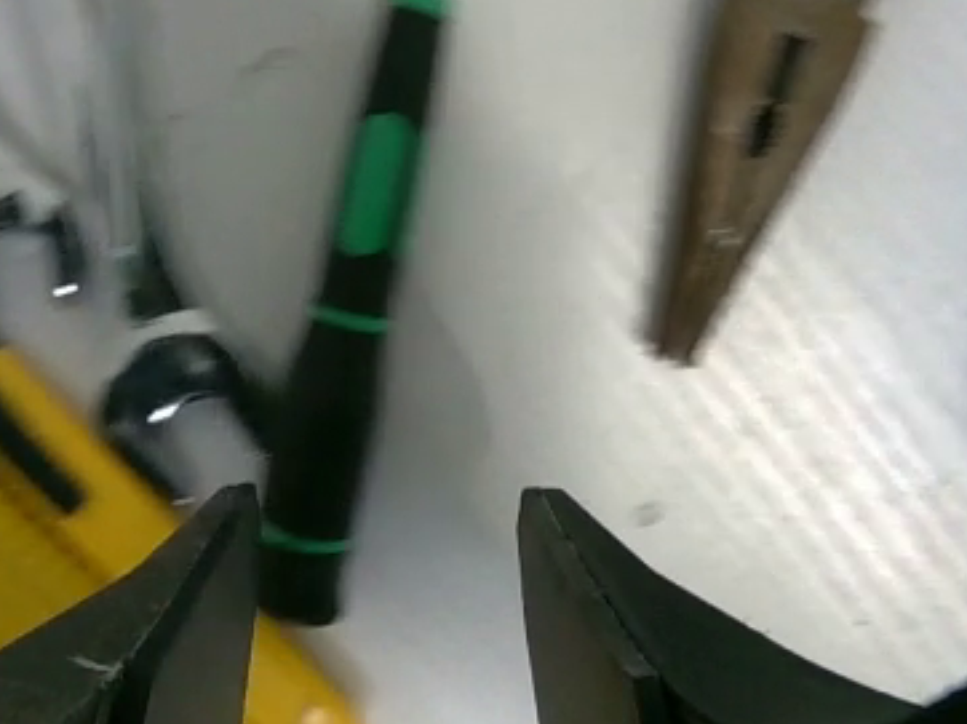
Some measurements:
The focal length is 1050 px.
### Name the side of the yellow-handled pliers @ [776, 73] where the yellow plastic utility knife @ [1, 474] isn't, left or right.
right

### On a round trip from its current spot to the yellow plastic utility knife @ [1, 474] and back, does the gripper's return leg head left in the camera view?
no

